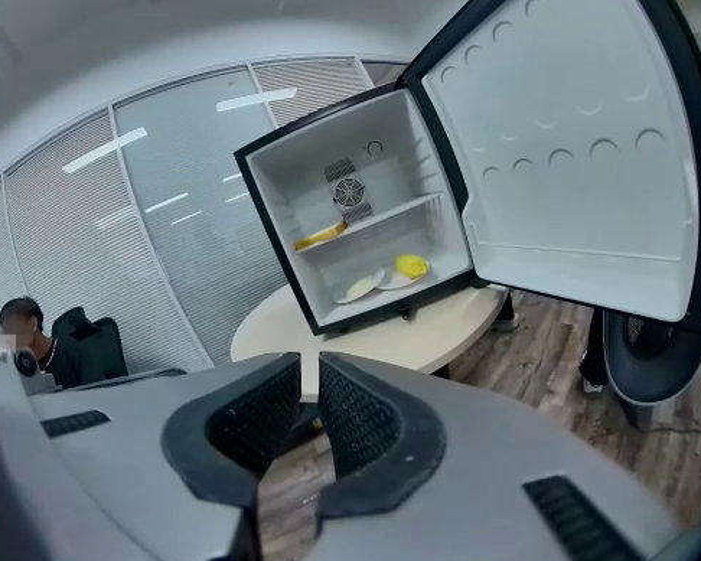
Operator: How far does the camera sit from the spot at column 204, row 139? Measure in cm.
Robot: 104.1
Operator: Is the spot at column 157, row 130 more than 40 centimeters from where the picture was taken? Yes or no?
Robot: yes
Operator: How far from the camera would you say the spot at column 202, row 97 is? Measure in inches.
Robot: 38.2
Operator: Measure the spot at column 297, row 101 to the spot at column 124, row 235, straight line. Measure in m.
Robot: 1.600
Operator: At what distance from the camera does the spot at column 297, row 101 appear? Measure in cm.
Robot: 133.1
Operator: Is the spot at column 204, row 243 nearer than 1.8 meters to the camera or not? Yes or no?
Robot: yes
